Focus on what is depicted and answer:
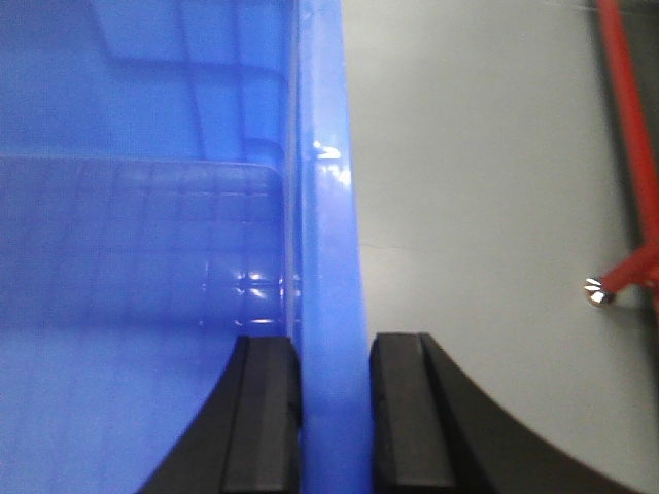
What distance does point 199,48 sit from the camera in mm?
267

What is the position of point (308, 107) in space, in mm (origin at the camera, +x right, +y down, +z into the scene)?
(-9, -50, 207)

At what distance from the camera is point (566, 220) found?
1.477 m

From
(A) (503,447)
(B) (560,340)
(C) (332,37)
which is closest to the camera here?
(A) (503,447)

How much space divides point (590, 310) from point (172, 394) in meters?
1.311

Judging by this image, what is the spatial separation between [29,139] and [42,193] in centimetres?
3.4

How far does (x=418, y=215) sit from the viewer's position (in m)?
1.444

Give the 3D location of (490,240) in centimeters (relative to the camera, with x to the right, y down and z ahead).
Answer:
(44.3, 2.7, 141.3)

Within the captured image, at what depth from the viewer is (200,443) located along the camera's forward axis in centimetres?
8.3

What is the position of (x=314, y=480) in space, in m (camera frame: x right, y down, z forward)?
(-0.004, 0.057, 0.116)

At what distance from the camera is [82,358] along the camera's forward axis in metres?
0.278

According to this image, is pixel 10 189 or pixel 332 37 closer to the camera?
pixel 332 37

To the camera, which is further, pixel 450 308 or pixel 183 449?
pixel 450 308

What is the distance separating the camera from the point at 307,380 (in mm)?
128

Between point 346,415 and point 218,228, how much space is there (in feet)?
0.706

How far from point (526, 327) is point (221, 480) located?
133.2 cm

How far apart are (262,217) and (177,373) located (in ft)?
0.346

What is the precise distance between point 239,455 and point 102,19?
0.241m

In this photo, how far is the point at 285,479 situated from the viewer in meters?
0.082

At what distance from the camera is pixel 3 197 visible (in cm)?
30.8

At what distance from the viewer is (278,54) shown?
262 millimetres

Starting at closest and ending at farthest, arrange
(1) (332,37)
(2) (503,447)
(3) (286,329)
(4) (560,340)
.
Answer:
1. (2) (503,447)
2. (1) (332,37)
3. (3) (286,329)
4. (4) (560,340)
